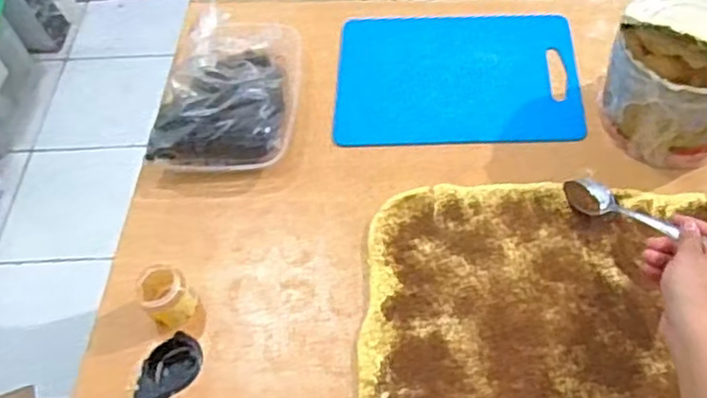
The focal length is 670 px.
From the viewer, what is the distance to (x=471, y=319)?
0.644m

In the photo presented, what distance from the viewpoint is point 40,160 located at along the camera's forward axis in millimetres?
1697

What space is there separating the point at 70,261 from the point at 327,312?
1.154m

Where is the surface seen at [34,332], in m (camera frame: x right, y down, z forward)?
(-0.658, 0.272, 1.578)

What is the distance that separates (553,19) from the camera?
81.9 cm

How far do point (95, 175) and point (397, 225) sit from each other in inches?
47.88

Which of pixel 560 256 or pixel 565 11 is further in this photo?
pixel 565 11

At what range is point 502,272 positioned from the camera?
660mm

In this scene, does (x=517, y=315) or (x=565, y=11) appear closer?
(x=517, y=315)

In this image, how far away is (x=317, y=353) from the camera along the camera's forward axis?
2.154ft

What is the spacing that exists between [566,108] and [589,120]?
30 millimetres

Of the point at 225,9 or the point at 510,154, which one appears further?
the point at 225,9

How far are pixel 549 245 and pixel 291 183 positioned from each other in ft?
0.938

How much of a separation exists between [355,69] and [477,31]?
6.65 inches

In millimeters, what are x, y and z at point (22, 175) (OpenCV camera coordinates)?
(-739, -63, 1665)

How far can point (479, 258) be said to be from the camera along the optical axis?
2.207 ft

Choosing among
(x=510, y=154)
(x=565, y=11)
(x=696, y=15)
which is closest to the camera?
(x=696, y=15)

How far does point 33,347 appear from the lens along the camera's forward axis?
5.153ft

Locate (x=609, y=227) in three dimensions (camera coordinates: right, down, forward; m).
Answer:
(0.265, 0.030, 0.667)

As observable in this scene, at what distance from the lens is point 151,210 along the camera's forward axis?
75.0 cm

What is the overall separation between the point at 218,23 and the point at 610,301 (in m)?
0.545

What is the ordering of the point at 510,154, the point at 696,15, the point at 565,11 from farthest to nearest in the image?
the point at 565,11, the point at 510,154, the point at 696,15

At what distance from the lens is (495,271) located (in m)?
0.662
